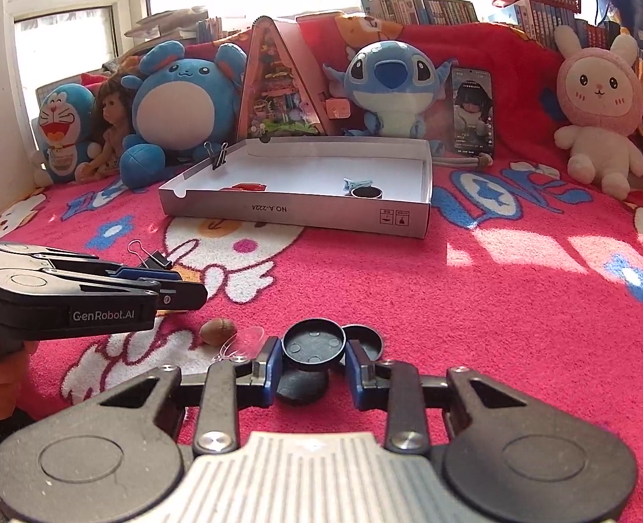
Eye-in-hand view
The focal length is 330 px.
Which is nearer to us in this shot, the black lid at pixel <313, 341> or point <309, 502>?

point <309, 502>

How far off is point <168, 131> from whoever took this picture (inches)?

~19.6 in

Looking at this photo, what's the depth of point <290, 408> (inches)?

~6.4 in

Can you tell how far point <248, 422> is from the camera (inches)?

~6.2 in

the depth at point <446, 272> (inches)?

~9.9 in

How far into the scene is point <482, 104>, counting from the camera (inches)?

~18.7 in

Where along the depth axis is point <345, 224>, counting from the camera (inches)?

~12.0 in

